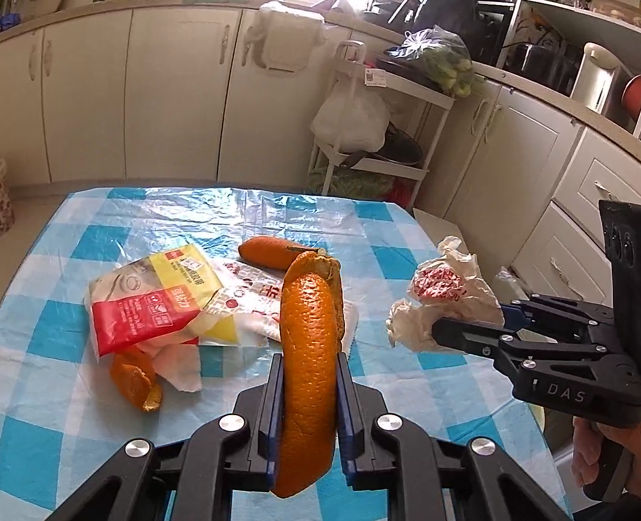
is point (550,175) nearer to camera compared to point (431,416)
no

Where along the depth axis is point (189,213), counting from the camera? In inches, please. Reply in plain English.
Roughly 13.3 inches from the viewpoint.

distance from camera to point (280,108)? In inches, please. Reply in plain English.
I'd estimate 38.8 inches.

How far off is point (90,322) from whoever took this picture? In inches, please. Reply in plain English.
7.1 inches, roughly.

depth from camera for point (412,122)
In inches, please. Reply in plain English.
I'd say 41.9 inches.

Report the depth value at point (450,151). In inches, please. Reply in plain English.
38.5 inches from the camera.

